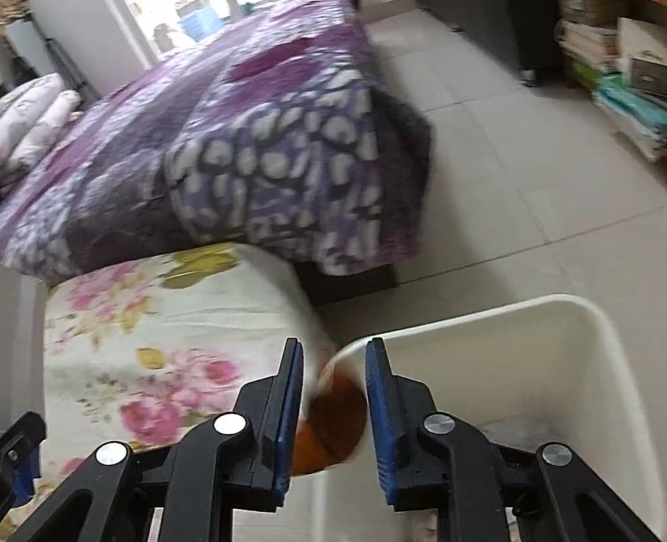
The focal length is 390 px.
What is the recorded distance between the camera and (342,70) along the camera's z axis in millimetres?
483

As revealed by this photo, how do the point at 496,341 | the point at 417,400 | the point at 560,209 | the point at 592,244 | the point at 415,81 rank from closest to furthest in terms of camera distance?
the point at 417,400
the point at 496,341
the point at 592,244
the point at 560,209
the point at 415,81

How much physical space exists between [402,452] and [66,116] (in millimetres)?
2218

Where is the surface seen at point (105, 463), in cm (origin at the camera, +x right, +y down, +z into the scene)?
(-4.4, 3.8, 5.9)

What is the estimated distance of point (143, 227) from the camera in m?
0.518

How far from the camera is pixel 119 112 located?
1.040 m

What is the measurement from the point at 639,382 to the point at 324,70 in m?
0.624

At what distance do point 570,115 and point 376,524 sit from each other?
3.198 ft

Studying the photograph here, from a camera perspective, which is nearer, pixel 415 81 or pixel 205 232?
pixel 205 232

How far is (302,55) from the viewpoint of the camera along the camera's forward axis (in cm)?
58.3

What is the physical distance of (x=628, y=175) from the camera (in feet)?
2.003

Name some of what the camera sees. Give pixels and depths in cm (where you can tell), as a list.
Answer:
- white trash bin [605,349]: 22.5 cm
- blurred orange peel [332,427]

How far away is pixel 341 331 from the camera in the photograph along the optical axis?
0.643 m

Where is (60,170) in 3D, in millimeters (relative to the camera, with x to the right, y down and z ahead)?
(-789, -282, 889)

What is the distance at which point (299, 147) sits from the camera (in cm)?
44.0

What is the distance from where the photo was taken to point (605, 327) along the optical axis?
0.743 feet

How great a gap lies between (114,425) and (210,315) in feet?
0.536

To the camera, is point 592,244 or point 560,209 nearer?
point 592,244
